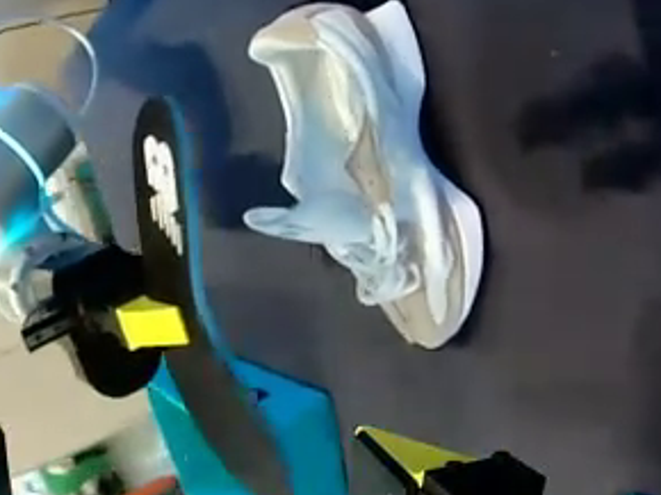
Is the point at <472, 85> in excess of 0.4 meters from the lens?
no
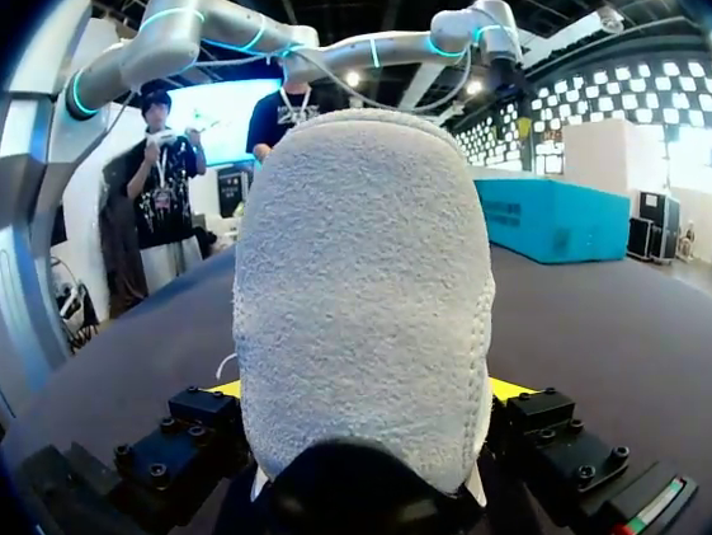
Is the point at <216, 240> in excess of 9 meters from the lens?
no
